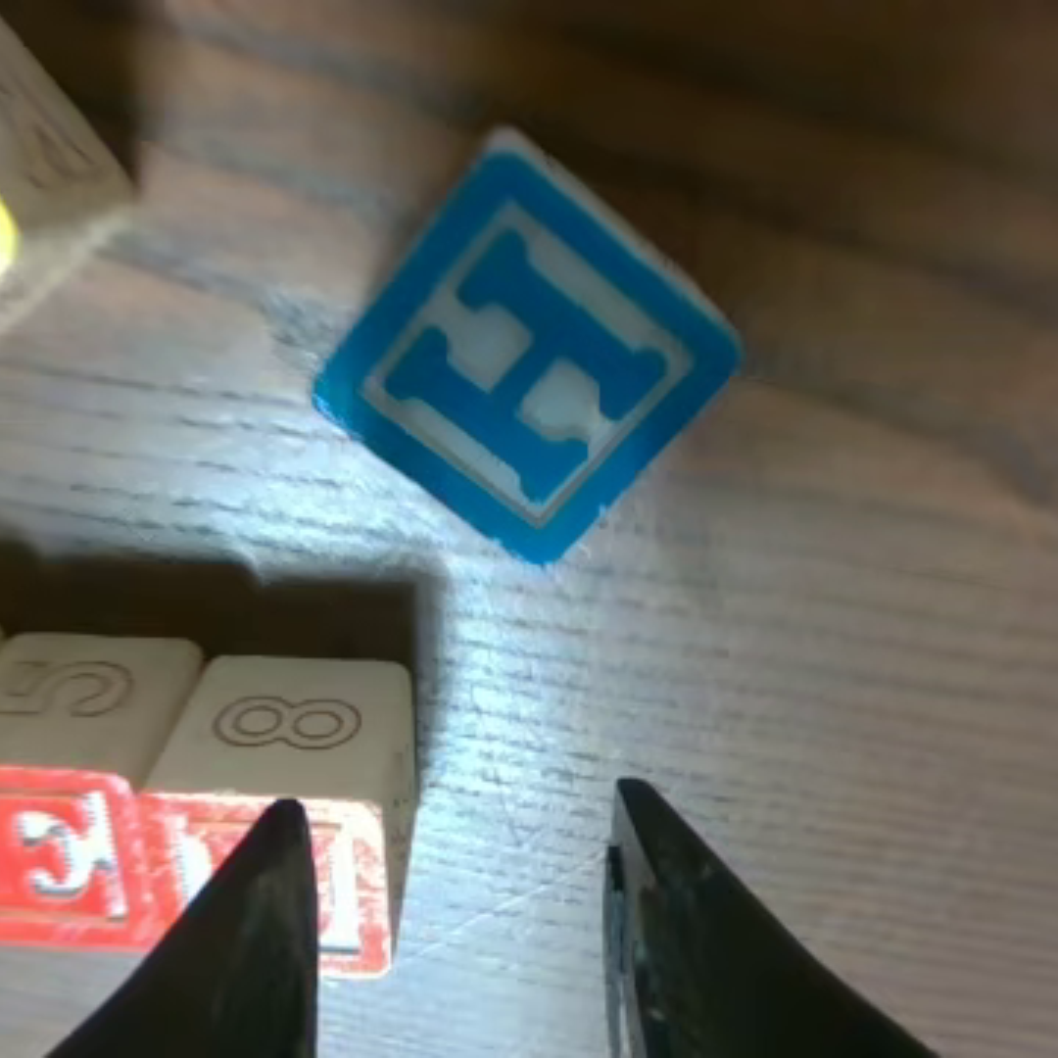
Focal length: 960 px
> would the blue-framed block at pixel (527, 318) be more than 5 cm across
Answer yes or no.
No.
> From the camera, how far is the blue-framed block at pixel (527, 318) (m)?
0.087 m.
